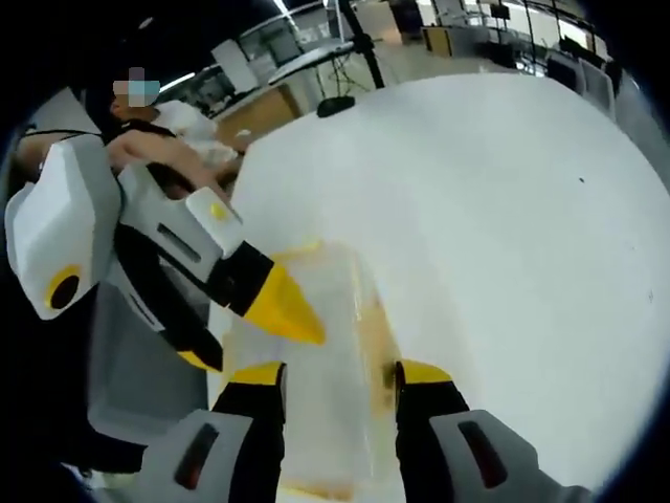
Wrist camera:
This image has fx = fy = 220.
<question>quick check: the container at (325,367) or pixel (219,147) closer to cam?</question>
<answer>the container at (325,367)</answer>
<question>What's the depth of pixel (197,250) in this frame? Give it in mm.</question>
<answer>78 mm</answer>
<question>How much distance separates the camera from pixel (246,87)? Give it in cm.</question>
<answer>245.2 cm</answer>
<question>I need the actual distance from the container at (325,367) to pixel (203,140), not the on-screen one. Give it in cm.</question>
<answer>95.3 cm</answer>
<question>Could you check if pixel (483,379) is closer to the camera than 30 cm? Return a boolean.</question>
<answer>true</answer>
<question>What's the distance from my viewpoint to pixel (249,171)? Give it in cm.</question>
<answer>44.6 cm</answer>
